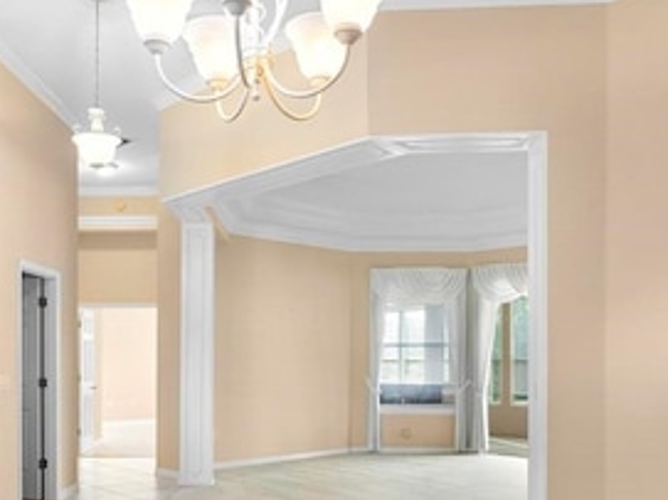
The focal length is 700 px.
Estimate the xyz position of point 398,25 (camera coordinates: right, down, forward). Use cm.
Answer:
(37, -133, 462)

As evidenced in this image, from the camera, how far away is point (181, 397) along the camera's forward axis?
6824mm

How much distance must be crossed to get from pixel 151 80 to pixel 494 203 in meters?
5.02

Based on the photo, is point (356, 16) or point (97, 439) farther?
point (97, 439)

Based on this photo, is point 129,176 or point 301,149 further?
point 129,176

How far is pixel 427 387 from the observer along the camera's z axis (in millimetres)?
9737

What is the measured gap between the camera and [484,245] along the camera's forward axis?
989 cm

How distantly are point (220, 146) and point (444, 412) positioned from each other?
5.53 m

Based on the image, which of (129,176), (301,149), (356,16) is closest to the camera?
(356,16)

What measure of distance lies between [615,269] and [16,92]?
4407 millimetres

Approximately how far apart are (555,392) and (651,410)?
20.3 inches

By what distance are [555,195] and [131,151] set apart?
4832 mm

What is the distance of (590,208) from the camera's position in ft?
14.3

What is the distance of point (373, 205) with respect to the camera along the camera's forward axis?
9102 mm

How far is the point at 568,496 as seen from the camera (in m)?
4.11

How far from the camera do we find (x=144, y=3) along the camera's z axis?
8.85 ft

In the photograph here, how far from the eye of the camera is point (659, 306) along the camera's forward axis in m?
4.06

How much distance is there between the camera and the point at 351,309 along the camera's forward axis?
9.65 metres

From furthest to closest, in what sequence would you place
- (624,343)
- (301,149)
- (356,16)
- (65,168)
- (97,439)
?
(97,439) → (65,168) → (301,149) → (624,343) → (356,16)

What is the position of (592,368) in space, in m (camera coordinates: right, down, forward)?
(1.51, 0.72, 4.21)

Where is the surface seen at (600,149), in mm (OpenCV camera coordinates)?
(1539, -551, 4397)

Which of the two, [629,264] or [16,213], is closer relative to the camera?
[629,264]

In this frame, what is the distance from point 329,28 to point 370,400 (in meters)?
7.34
